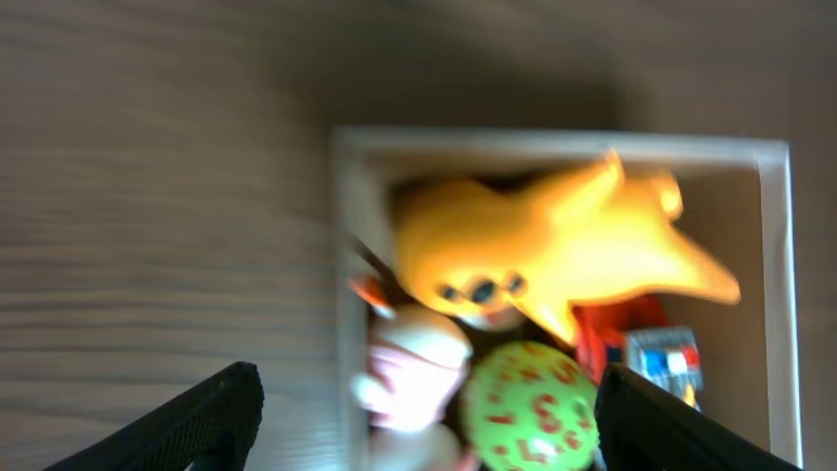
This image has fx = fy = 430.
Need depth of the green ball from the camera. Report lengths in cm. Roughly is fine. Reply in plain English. Approximately 19 cm.
